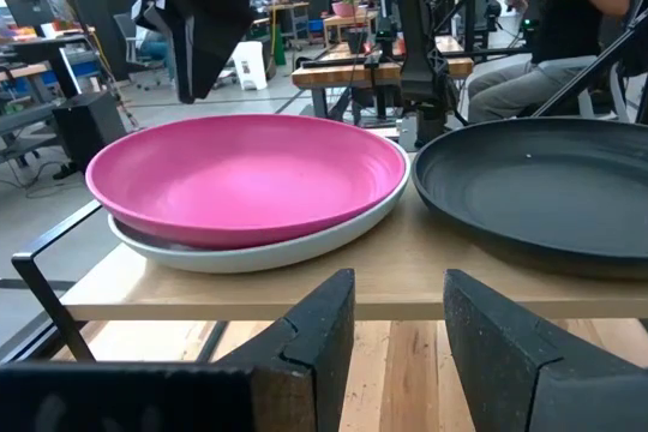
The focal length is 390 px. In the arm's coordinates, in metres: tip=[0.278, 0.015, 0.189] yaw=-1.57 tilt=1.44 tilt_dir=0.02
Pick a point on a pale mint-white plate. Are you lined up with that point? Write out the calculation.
Pale mint-white plate: at (282, 250)
Spot straight below the gripper: (412, 422)
Gap right in the image ≈ -0.057 m
Gap up in the image ≈ 0.075 m
Image right, in the arm's axes = (cos(yaw), sin(yaw)) = (cos(-1.57), sin(-1.57)) = (0.001, -1.000)
Image up, in the arm's axes = (-sin(yaw), cos(yaw)) = (1.000, 0.001)
Move = gap right × image right + gap up × image up = -0.057 × (0.001, -1.000) + 0.075 × (1.000, 0.001) = (0.075, 0.057) m
New position = tip + move = (0.278, 0.015) + (0.075, 0.057) = (0.353, 0.072) m
Distance to move = √(0.075² + 0.057²) = 0.094 m
Lined up (within 0.02 m)? 0.094 ≥ 0.02, so no
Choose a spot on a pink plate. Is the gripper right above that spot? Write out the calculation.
Pink plate: at (247, 174)
Spot straight below the gripper: (412, 422)
Gap right in the image ≈ -0.110 m
Gap up in the image ≈ 0.198 m
Image right, in the arm's axes = (cos(yaw), sin(yaw)) = (cos(-1.57), sin(-1.57)) = (0.001, -1.000)
Image up, in the arm's axes = (-sin(yaw), cos(yaw)) = (1.000, 0.001)
Move = gap right × image right + gap up × image up = -0.110 × (0.001, -1.000) + 0.198 × (1.000, 0.001) = (0.198, 0.110) m
New position = tip + move = (0.278, 0.015) + (0.198, 0.110) = (0.476, 0.125) m
Distance to move = √(0.198² + 0.110²) = 0.227 m
Lined up (within 0.02 m)? 0.227 ≥ 0.02, so no
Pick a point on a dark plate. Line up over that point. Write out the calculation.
Dark plate: at (582, 191)
Spot straight below the gripper: (412, 422)
Gap right in the image ≈ 0.134 m
Gap up in the image ≈ 0.162 m
Image right, in the arm's axes = (cos(yaw), sin(yaw)) = (cos(-1.57), sin(-1.57)) = (0.001, -1.000)
Image up, in the arm's axes = (-sin(yaw), cos(yaw)) = (1.000, 0.001)
Move = gap right × image right + gap up × image up = 0.134 × (0.001, -1.000) + 0.162 × (1.000, 0.001) = (0.162, -0.134) m
New position = tip + move = (0.278, 0.015) + (0.162, -0.134) = (0.440, -0.119) m
Distance to move = √(0.162² + (-0.134)²) = 0.210 m
Already lined up (within 0.02 m)? 0.210 ≥ 0.02, so no
